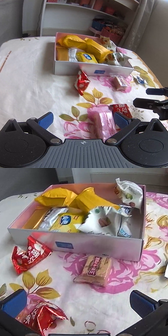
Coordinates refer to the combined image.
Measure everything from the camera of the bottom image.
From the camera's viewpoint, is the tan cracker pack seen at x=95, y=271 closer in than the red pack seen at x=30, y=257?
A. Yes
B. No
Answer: A. Yes
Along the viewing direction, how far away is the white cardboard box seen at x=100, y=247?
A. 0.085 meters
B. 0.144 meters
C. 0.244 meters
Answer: C. 0.244 meters
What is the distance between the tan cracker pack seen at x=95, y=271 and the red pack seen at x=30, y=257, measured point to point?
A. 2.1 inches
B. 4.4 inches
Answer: B. 4.4 inches
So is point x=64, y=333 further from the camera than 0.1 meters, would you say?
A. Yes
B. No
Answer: A. Yes
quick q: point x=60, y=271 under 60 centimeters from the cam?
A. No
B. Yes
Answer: B. Yes
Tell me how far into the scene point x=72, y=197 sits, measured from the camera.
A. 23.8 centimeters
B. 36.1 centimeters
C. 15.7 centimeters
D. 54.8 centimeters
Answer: B. 36.1 centimeters
